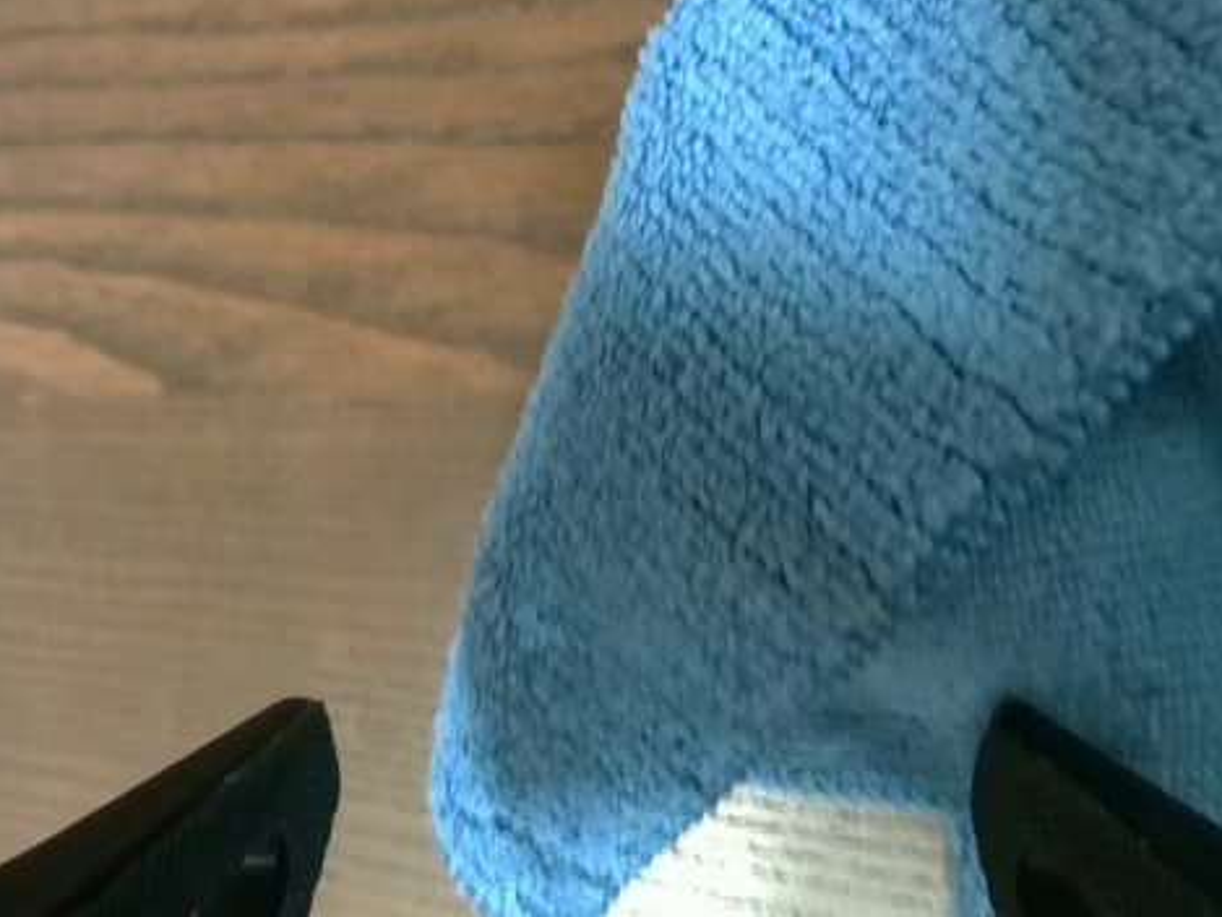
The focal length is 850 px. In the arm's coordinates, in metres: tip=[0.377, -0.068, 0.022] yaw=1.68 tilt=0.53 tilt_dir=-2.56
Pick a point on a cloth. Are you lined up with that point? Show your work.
Cloth: at (996, 431)
Where the gripper would land: (651, 733)
Gap right in the picture ≈ 0.036 m
Gap up in the picture ≈ 0.036 m
Picture right, in the arm's axes = (cos(yaw), sin(yaw)) = (cos(1.68), sin(1.68)) = (-0.109, 0.994)
Picture up, in the arm's axes = (-sin(yaw), cos(yaw)) = (-0.994, -0.109)
Move = gap right * picture right + gap up * picture up = 0.036 * (-0.109, 0.994) + 0.036 * (-0.994, -0.109) = (-0.040, 0.032) m
Goal = tip + move = (0.377, -0.068) + (-0.040, 0.032) = (0.337, -0.036) m
Length of the move = sqrt((-0.040)^2 + 0.032^2) = 0.051 m
Lined up (within 0.02 m)? 0.051 >= 0.02, so no
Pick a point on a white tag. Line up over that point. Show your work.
White tag: at (788, 855)
Where the gripper would land: (651, 733)
Gap right in the picture ≈ 0.014 m
Gap up in the picture ≈ -0.025 m
Picture right, in the arm's axes = (cos(yaw), sin(yaw)) = (cos(1.68), sin(1.68)) = (-0.109, 0.994)
Picture up, in the arm's axes = (-sin(yaw), cos(yaw)) = (-0.994, -0.109)
Move = gap right * picture right + gap up * picture up = 0.014 * (-0.109, 0.994) + (-0.025) * (-0.994, -0.109) = (0.023, 0.017) m
Goal = tip + move = (0.377, -0.068) + (0.023, 0.017) = (0.400, -0.051) m
Length of the move = sqrt(0.023^2 + 0.017^2) = 0.029 m
Lined up before moving (within 0.02 m)? 0.029 >= 0.02, so no
